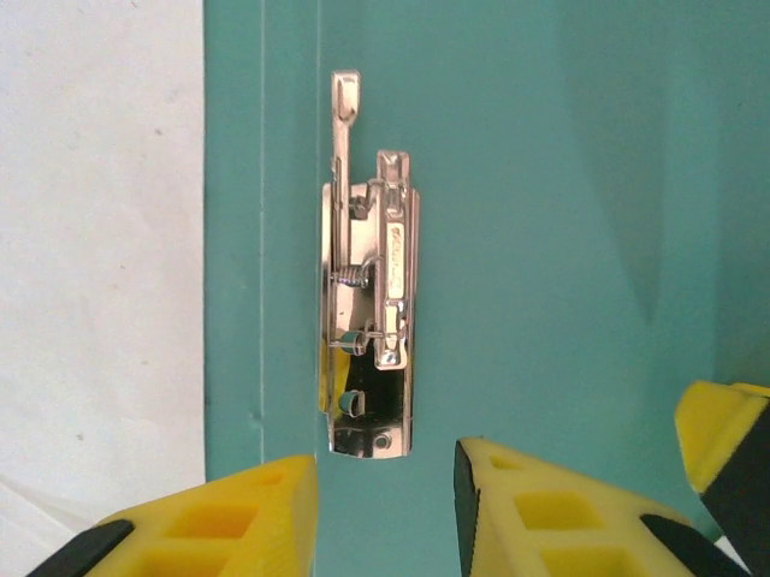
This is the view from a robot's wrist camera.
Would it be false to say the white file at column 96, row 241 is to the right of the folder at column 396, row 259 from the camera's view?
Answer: Yes
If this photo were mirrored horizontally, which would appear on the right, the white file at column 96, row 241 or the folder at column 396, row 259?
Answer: The white file
